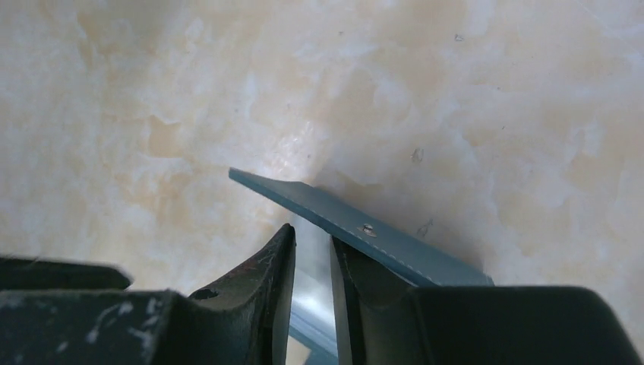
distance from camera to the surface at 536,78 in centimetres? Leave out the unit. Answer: 15.3
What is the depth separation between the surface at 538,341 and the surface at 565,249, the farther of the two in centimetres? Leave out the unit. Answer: 11.7
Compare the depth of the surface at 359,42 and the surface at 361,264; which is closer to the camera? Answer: surface at 361,264
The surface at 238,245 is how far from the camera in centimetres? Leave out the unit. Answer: 21.1
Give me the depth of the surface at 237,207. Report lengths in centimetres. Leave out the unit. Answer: 21.2
